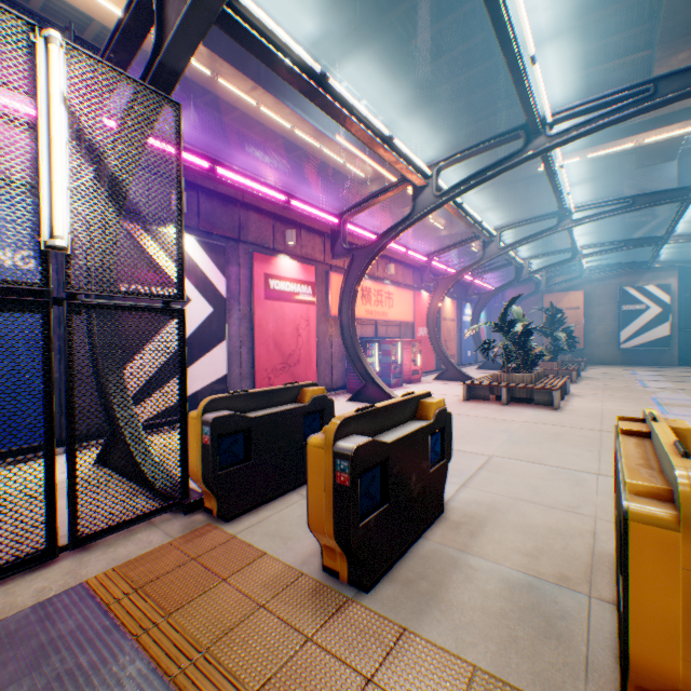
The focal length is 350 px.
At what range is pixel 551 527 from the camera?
12.1 feet

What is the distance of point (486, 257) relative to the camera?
15609mm

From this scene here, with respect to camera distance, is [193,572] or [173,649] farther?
[193,572]

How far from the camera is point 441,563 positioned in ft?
10.3

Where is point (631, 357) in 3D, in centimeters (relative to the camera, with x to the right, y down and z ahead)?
(2059, 90, 2491)

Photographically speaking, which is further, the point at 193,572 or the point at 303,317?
the point at 303,317

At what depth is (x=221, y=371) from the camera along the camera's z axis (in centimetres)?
899

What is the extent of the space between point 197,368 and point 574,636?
26.7ft

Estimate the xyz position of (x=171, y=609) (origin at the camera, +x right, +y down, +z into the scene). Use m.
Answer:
(-1.32, 2.00, 2.62)

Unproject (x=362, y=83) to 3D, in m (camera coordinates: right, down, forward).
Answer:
(0.77, -12.08, 15.95)

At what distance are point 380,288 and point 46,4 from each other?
17535mm

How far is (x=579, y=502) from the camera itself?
425cm

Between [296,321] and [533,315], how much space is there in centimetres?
2451

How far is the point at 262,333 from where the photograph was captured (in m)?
10.1

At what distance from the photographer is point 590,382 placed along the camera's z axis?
15445 millimetres

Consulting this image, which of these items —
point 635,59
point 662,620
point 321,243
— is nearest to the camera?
point 662,620

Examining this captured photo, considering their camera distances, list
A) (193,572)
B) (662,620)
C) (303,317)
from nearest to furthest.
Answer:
(662,620), (193,572), (303,317)

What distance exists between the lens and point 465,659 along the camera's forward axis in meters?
2.18

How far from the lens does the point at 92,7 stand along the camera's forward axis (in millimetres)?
12156

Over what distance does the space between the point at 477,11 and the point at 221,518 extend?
19.8 metres

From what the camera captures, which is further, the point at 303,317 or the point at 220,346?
the point at 303,317

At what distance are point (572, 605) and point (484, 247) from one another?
15.2 meters

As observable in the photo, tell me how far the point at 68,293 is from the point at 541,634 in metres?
4.88
